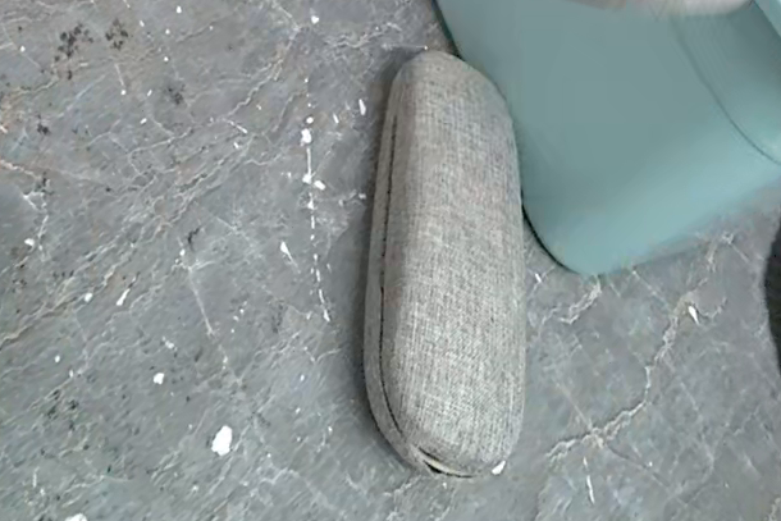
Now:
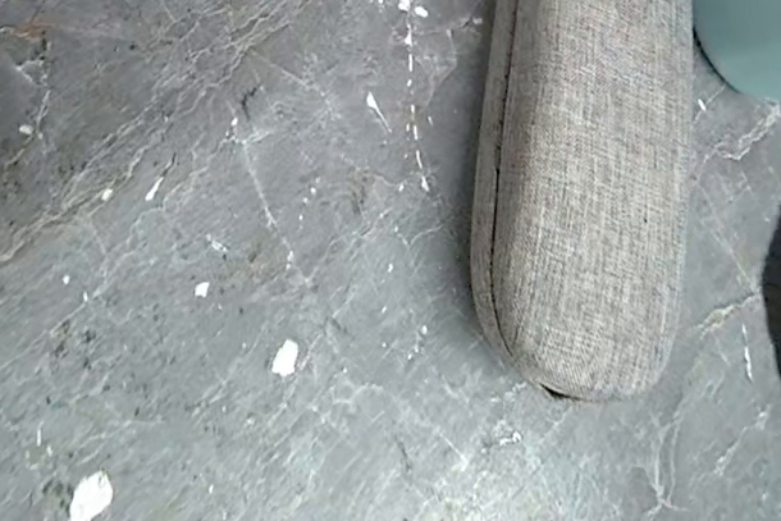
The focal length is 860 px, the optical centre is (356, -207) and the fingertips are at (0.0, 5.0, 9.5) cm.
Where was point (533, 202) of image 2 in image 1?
[409, 299]
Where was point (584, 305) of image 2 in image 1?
[450, 376]
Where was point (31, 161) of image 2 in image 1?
[33, 266]
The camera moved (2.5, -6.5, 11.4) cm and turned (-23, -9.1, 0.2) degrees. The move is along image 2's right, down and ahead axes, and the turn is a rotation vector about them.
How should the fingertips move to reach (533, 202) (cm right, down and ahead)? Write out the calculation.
Match in image 1: (409, 299)
Lens distortion: small
Corrected for the turn = (409, 299) rotated by (23, 9.1, -0.2) degrees = (535, -89)
Parallax in y = -89 − 202 = -291 px
Pixels from centre = -89 − (-207) = 118 px
Depth = (focal length × move down − pixels from centre × move ahead) / parallax = (860 × (-6.5) − 118 × 11.4) / (-291) = (-5590 − 1345.2) / (-291) = -6935.2 / (-291) = 23.8 cm
Right of the camera ≈ 4.9 cm
Down from the camera ≈ 10.6 cm
From the fingertips = (right, down, depth) − fingertips = (4.9, 10.6, 23.8) − (0.0, 5.0, 9.5) = (4.9, 5.6, 14.3) cm
Between the fingers? no
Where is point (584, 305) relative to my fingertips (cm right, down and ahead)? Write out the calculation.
Match in image 1: (450, 376)
Lens distortion: small
Corrected for the turn = (450, 376) rotated by (23, 9.1, -0.2) degrees = (568, -30)
Parallax in y = -30 − 305 = -335 px
Pixels from centre = -30 − (-207) = 177 px
Depth = (focal length × move down − pixels from centre × move ahead) / parallax = (860 × (-6.5) − 177 × 11.4) / (-335) = (-5590 − 2017.8) / (-335) = -7607.8 / (-335) = 22.7 cm
Right of the camera ≈ 6.0 cm
Down from the camera ≈ 12.7 cm
From the fingertips = (right, down, depth) − fingertips = (6.0, 12.7, 22.7) − (0.0, 5.0, 9.5) = (6.0, 7.7, 13.2) cm
Between the fingers? no
